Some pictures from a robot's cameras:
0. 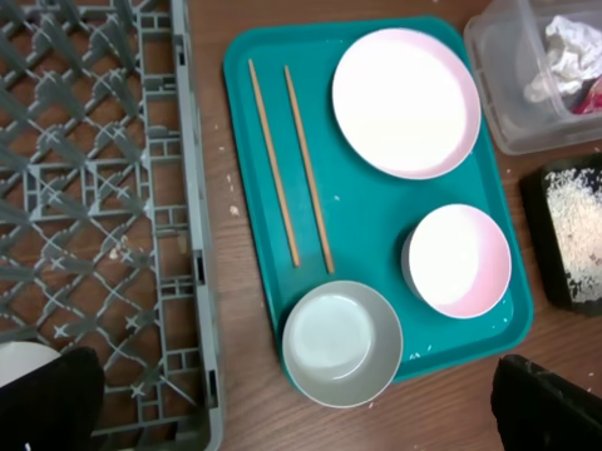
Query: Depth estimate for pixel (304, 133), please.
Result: 459 mm
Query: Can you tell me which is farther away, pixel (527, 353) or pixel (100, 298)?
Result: Pixel (527, 353)
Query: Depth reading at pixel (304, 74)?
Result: 472 mm
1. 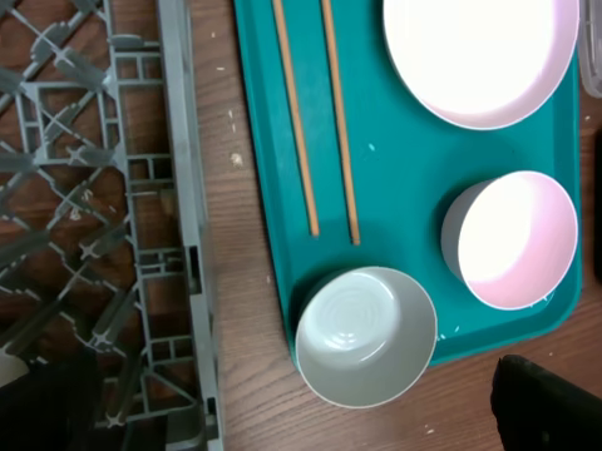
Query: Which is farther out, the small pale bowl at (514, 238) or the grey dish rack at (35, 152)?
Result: The small pale bowl
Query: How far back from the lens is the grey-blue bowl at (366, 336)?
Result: 371 mm
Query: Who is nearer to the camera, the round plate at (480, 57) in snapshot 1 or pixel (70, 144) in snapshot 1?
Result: Pixel (70, 144) in snapshot 1
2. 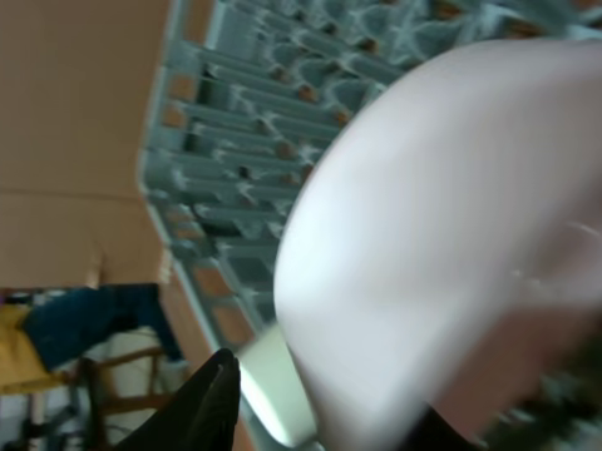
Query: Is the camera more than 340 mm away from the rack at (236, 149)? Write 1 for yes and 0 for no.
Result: 1
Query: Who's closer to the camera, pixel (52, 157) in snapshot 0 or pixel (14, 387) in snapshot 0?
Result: Pixel (14, 387) in snapshot 0
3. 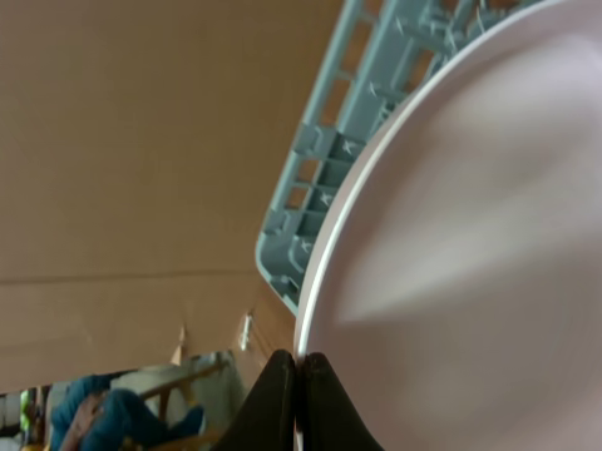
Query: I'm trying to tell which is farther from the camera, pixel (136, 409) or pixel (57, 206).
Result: Pixel (136, 409)
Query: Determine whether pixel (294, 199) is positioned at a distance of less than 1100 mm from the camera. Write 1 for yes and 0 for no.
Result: 1
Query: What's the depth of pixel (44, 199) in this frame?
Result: 389 mm
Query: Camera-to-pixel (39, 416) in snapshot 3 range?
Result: 1695 mm
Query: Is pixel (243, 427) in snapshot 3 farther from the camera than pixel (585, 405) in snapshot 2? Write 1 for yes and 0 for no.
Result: 0
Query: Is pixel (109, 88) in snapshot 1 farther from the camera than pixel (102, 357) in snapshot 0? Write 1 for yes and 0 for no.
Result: 0
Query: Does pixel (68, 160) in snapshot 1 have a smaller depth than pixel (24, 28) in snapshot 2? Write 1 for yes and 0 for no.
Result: 1
